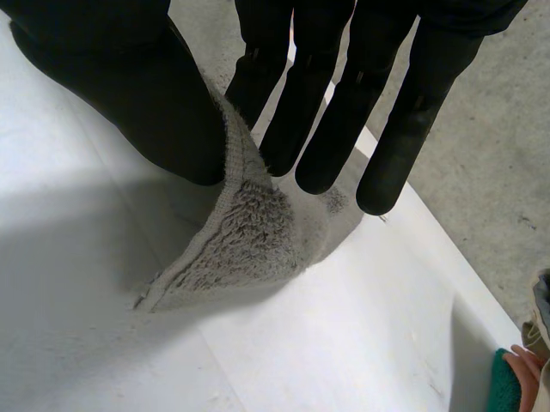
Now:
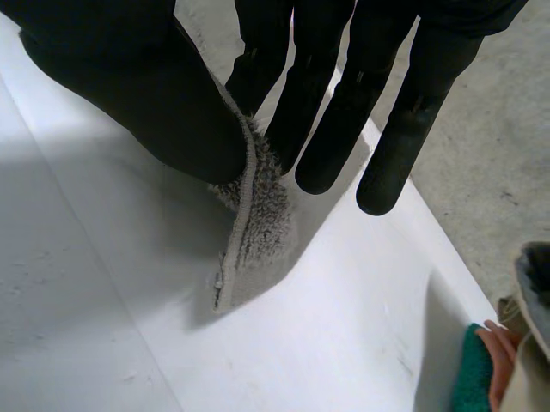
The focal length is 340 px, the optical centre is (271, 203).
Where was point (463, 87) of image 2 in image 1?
[471, 119]
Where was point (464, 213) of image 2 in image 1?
[482, 238]
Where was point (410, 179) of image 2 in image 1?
[427, 207]
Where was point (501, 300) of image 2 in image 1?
[525, 325]
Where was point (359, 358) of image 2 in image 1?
[393, 382]
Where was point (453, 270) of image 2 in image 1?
[476, 295]
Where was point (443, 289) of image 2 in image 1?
[467, 314]
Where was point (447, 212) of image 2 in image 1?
[465, 237]
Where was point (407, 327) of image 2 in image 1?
[435, 352]
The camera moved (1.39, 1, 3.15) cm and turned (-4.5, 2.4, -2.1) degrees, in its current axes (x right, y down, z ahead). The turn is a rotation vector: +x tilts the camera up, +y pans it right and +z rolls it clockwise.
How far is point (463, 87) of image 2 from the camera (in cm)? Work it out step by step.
In image 1: (471, 119)
Lens distortion: small
Corrected for the turn = (471, 119) rotated by (4.5, -2.4, 2.1) degrees = (460, 100)
Disparity in y = 100 - 87 = 13 px
Pixels from centre = 100 - 203 = -103 px
Depth = (focal length * move down - pixels from centre * move ahead) / disparity = (340 * 1 - (-103) * 3.15) / 13 = (340 - (-324.45)) / 13 = 664.45 / 13 = 51.1 cm
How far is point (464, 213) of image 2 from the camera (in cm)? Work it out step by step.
In image 1: (482, 238)
Lens distortion: small
Corrected for the turn = (482, 238) rotated by (4.5, -2.4, 2.1) degrees = (461, 218)
Disparity in y = 218 - 213 = 5 px, too small to triangulate
Depth ~ 55.0 cm
